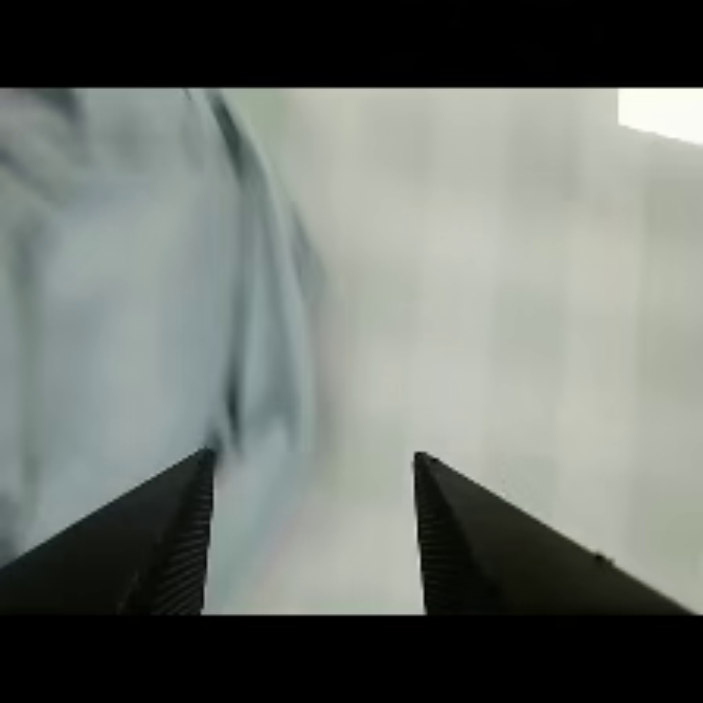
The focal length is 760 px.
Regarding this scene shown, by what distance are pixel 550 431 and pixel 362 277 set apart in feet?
0.397

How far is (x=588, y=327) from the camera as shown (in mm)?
381

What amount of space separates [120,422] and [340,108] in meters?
0.194

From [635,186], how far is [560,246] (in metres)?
0.053

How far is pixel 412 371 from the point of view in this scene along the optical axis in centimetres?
37.3

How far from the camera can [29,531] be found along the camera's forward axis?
33.5 centimetres

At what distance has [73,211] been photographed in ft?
1.150

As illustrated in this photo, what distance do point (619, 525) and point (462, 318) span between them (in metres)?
0.129

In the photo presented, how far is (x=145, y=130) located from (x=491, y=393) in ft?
0.688

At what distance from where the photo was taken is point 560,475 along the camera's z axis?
37.3 centimetres

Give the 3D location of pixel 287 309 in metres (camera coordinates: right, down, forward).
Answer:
(-0.019, -0.026, 0.359)

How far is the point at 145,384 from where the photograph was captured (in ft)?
1.142

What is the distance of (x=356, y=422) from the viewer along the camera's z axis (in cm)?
36.8

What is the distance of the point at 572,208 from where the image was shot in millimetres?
389

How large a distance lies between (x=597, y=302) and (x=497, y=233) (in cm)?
6.2

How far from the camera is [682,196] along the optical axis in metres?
0.393

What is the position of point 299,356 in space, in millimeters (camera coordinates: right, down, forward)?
(-13, -4, 359)

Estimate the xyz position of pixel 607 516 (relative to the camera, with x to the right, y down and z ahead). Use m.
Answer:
(0.139, 0.076, 0.374)
